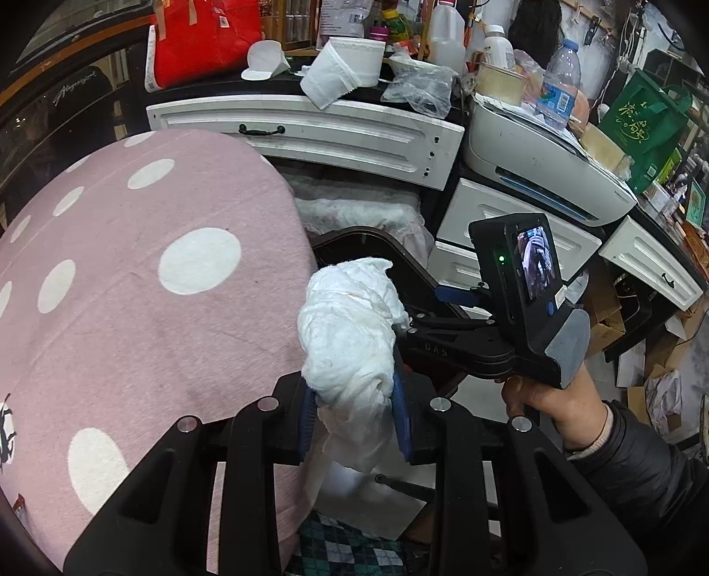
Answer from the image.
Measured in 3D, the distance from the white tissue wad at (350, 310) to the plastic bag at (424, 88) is 40.5 centimetres.
